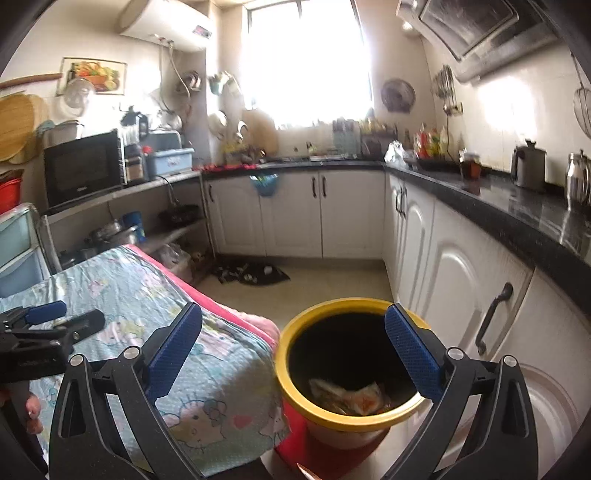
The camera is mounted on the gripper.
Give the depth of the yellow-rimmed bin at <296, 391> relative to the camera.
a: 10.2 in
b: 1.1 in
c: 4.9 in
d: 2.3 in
a

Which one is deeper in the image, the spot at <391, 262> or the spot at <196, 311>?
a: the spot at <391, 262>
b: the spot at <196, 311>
a

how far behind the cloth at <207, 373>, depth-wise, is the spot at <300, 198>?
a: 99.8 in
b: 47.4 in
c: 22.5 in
b

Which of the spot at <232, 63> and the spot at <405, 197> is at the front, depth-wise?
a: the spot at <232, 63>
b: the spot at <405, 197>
b

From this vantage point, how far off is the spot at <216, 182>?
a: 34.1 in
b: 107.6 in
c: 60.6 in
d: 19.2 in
c

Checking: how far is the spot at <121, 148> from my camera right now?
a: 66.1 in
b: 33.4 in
b

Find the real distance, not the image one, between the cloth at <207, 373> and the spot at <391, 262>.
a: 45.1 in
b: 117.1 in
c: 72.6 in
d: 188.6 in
a

